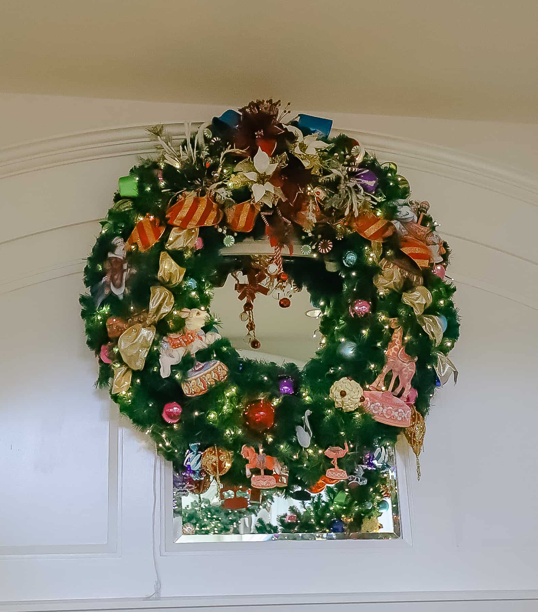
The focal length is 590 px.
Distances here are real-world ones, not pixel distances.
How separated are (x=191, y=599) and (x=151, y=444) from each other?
0.43m

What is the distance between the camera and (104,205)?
1925 millimetres

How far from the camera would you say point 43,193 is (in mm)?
1910

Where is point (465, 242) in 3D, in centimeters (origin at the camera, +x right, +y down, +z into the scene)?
(69, -22, 208)

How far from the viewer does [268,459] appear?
1.62 m

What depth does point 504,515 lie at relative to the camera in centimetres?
184

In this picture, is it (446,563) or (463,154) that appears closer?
(446,563)

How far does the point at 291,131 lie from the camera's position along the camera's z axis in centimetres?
180

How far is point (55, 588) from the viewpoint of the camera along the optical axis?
1.62 meters

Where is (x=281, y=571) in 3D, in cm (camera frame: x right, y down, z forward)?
(4, 76, 169)

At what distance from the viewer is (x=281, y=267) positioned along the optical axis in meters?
1.80

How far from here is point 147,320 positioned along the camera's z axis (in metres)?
1.62

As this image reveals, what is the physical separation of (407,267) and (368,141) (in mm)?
551

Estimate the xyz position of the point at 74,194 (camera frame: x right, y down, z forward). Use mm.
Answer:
(-630, -361, 1923)

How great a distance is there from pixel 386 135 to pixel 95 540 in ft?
5.21

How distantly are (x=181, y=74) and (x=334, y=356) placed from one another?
1.01 m

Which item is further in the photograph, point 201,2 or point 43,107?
point 43,107

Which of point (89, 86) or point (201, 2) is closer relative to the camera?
point (201, 2)

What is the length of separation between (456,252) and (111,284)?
1.17 metres

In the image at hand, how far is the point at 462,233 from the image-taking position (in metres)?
2.08

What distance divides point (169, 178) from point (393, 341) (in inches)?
31.9
